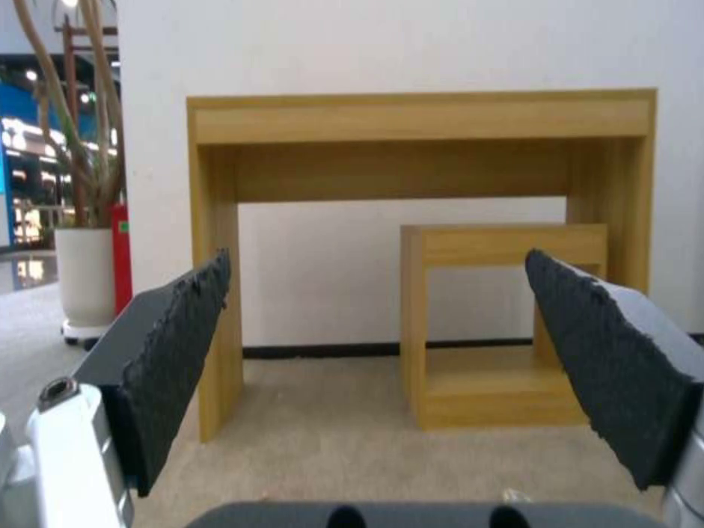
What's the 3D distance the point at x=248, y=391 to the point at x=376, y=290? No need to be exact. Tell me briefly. Just about 0.6 m.
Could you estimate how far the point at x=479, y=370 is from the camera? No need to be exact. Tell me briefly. The depth is 1.2 m.
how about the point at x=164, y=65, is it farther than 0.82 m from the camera Yes.
